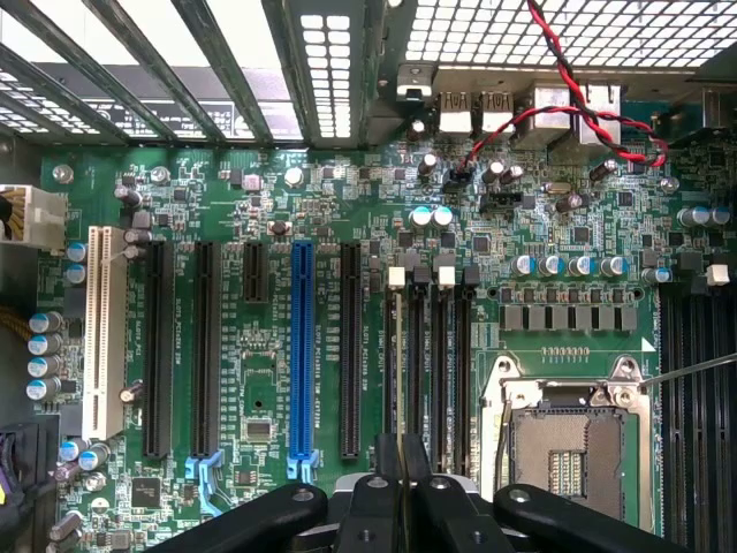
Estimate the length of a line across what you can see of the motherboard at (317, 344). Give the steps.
Physical size ≈ 27.0 cm
Endpoints: (45, 350), (659, 337)
Size in pixels = √((659 - 45)² + (350 - 337)²) = 614 px
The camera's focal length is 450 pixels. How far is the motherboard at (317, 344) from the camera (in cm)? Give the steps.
Distance = focal length × physical size / size in pixels = 450 × 27.0 / 614 = 19.8 cm
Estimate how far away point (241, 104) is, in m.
0.160
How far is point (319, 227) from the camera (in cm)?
20.2
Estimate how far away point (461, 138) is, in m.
0.198
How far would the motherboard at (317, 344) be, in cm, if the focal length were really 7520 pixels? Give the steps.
Distance = focal length × physical size / size in pixels = 7520 × 27.0 / 614 = 330.7 cm
